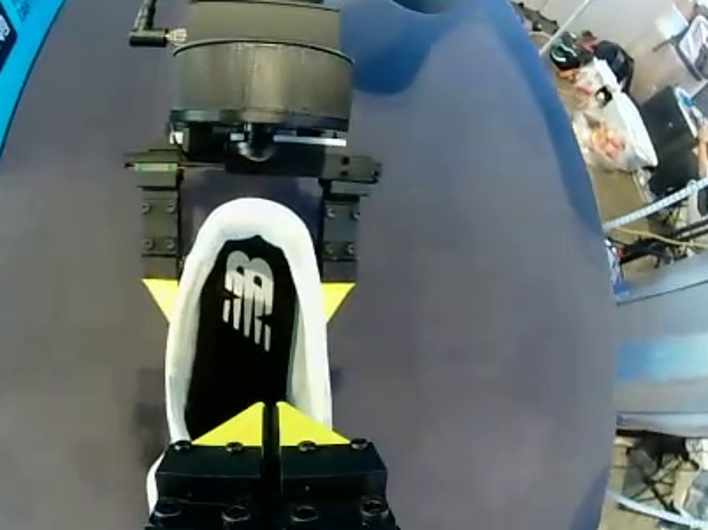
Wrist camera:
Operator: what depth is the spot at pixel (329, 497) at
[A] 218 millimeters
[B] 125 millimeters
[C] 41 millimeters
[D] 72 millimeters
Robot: [D] 72 millimeters
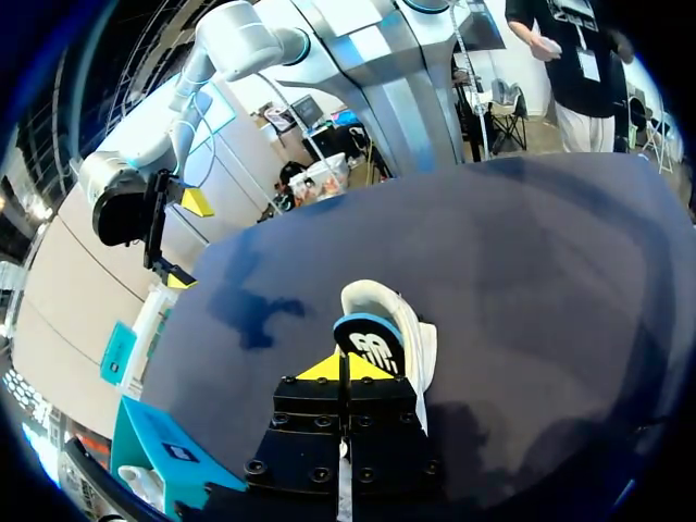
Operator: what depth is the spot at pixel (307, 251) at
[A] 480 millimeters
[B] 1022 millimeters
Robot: [A] 480 millimeters
